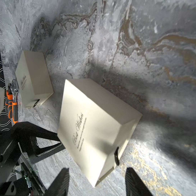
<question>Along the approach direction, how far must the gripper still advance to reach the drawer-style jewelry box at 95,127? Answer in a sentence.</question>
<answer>The forward distance from the fingertips along the approach axis to the drawer-style jewelry box at 95,127 is 0.026 meters.</answer>
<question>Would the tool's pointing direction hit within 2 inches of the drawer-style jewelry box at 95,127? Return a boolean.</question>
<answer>true</answer>
